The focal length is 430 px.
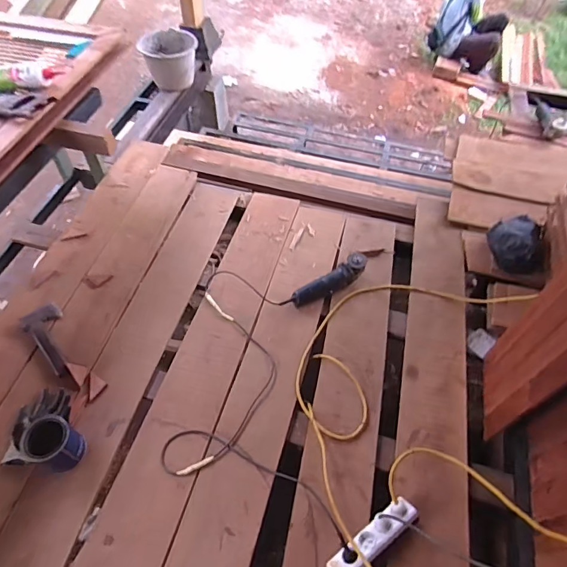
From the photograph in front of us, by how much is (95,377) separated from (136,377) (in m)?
0.12

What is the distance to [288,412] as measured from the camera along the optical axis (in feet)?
3.93

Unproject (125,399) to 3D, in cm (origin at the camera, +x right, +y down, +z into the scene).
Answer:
(-45.7, 33.4, 123.5)

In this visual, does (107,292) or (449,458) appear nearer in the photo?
(449,458)

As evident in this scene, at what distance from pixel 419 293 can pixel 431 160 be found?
4.839ft

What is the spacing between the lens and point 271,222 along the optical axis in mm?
1616

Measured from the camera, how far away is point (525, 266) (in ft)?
4.52

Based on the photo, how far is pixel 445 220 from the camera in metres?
1.59

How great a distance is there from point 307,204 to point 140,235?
2.103 ft

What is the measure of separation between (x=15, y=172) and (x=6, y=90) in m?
0.26

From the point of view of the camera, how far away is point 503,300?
135.3 centimetres

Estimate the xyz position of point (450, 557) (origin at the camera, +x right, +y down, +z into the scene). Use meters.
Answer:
(0.391, 0.641, 1.002)

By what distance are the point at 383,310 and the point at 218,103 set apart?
1709 mm

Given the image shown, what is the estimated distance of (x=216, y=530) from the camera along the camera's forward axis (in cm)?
103.4

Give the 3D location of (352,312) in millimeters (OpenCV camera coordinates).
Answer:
(225, 95, 1396)

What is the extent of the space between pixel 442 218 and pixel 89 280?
128.0 centimetres

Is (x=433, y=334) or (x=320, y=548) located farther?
(x=433, y=334)

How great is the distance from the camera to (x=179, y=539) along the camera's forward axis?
1.02m

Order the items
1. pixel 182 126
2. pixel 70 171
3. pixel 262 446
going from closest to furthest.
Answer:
pixel 262 446 < pixel 70 171 < pixel 182 126

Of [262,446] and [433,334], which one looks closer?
[262,446]

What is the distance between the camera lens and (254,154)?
2.30 m

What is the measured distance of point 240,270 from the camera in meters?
1.49

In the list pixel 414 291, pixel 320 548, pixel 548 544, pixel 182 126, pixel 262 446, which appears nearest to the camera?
pixel 548 544
